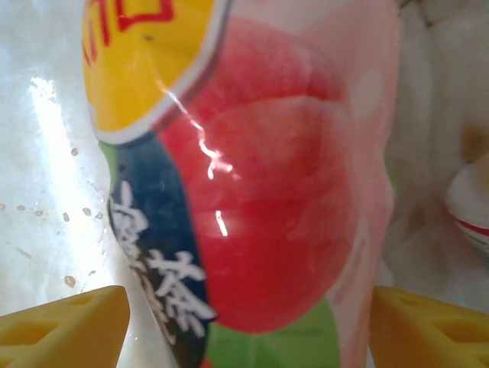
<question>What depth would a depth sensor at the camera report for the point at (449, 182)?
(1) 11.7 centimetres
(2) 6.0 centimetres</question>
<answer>(1)</answer>
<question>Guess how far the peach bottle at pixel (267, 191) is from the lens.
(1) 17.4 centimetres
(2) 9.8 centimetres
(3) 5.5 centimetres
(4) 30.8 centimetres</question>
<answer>(3)</answer>
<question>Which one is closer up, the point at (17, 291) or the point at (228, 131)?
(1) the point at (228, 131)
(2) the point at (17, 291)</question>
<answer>(1)</answer>
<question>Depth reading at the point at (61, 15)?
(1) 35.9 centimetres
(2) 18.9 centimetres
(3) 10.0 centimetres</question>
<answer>(3)</answer>
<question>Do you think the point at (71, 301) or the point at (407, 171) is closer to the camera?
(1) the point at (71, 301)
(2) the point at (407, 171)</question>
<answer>(1)</answer>
